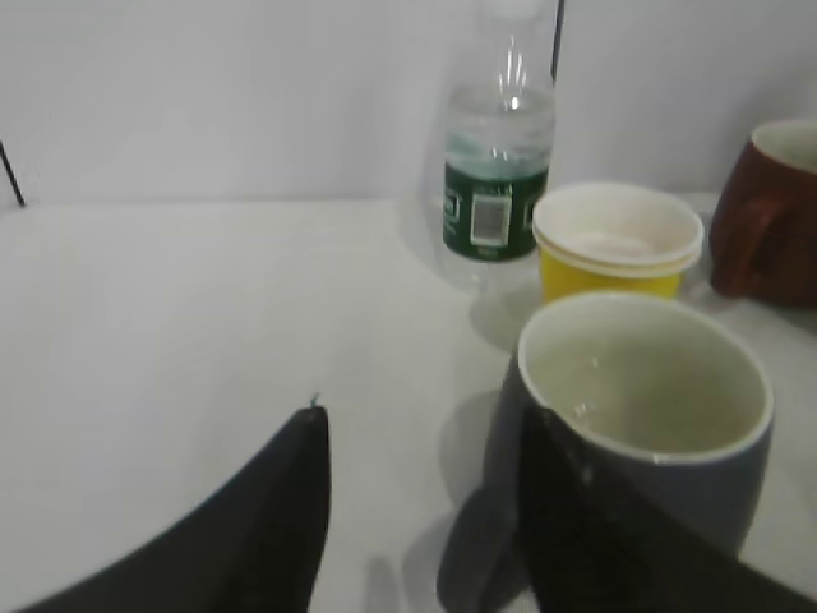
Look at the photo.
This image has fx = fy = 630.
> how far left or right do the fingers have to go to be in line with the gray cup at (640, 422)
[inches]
right by 3.0 inches
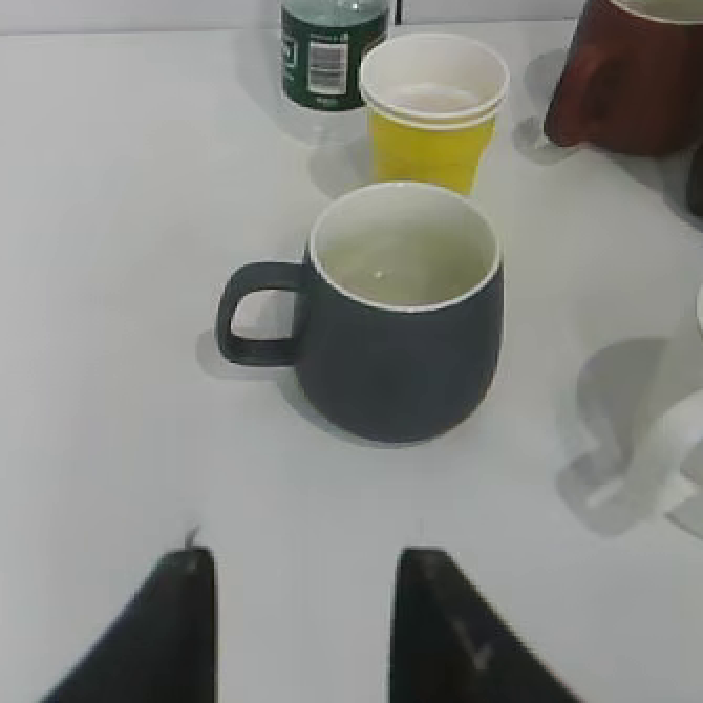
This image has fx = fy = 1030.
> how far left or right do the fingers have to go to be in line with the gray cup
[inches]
right by 1.7 inches
